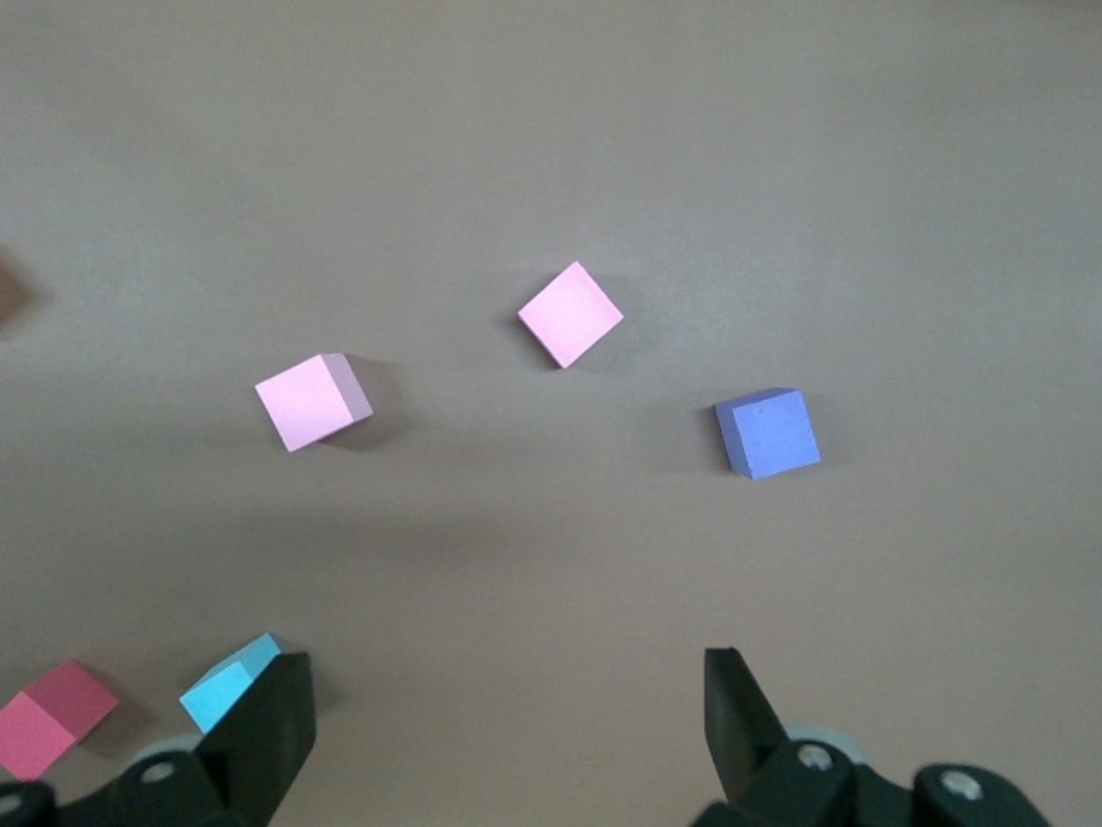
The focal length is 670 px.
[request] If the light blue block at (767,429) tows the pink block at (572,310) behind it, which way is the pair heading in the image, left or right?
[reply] Right
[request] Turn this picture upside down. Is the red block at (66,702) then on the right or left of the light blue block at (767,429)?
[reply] Right
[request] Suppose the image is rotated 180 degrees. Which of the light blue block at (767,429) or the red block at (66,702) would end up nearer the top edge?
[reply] The red block
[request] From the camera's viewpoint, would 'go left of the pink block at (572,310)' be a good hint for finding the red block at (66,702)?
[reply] Yes
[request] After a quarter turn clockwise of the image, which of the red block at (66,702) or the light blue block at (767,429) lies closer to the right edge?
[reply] The light blue block
